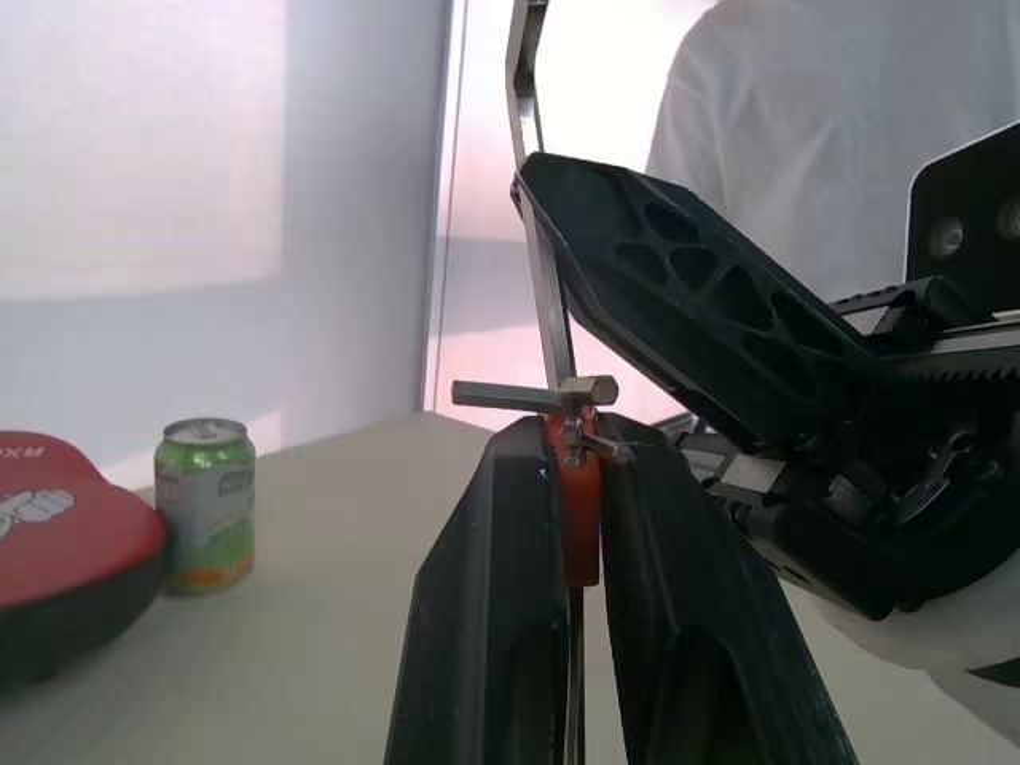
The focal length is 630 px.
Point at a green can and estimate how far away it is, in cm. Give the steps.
Position in the image: (203, 455)
Edge pixels: (204, 418), (204, 592)
Apparent size = 592 - 418 = 174 px
Physical size ~ 12.5 cm
Distance = focal length * physical size / apparent size = 630 * 12.5 / 174 = 45.3 cm
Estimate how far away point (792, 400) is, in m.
0.097
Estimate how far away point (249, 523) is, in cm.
46.6
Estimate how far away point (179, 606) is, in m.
0.432
